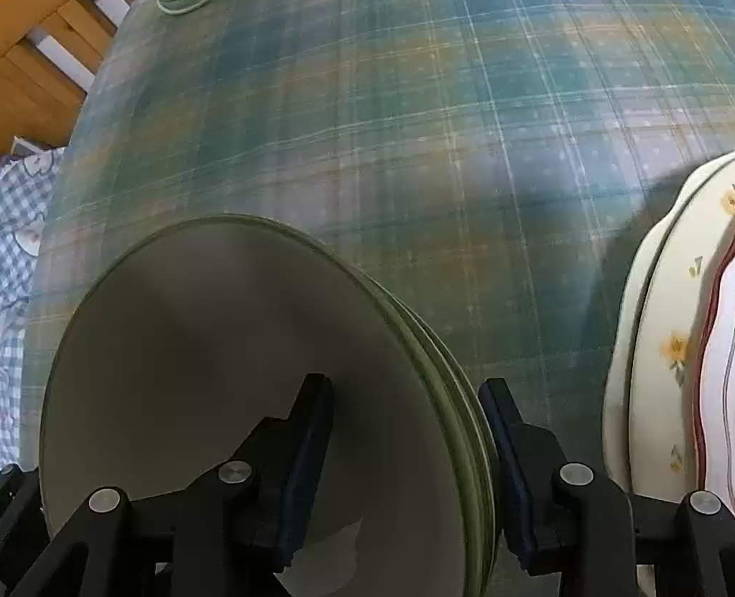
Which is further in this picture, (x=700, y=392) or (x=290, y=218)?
(x=290, y=218)

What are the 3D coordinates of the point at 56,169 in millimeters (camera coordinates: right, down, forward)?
(-599, -232, 666)

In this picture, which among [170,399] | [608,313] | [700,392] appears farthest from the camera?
[608,313]

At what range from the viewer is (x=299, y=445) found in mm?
88

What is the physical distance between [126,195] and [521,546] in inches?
11.45

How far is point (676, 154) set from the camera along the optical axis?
16.5 centimetres

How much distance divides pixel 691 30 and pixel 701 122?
0.08 m

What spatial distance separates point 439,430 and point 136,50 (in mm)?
413

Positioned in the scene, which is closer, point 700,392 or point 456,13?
point 700,392

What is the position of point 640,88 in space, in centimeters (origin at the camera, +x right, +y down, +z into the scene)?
(14.0, -10.8, 17.9)

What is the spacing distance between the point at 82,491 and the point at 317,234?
0.491 feet

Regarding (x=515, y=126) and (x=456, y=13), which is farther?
(x=456, y=13)

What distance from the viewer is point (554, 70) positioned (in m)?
0.20

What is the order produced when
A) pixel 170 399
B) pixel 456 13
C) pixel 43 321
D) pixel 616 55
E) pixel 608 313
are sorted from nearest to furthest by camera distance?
pixel 170 399, pixel 608 313, pixel 616 55, pixel 456 13, pixel 43 321

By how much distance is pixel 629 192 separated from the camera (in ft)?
0.55

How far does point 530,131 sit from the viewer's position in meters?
0.19

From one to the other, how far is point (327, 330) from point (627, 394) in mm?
92

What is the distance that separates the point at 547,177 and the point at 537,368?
8.5 cm

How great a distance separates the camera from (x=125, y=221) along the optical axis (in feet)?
0.83

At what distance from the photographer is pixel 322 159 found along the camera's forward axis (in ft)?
0.71

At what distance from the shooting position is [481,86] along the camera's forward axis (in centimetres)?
20.5

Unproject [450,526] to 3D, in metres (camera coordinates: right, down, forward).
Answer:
(0.013, 0.039, 0.068)

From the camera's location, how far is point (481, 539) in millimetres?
64
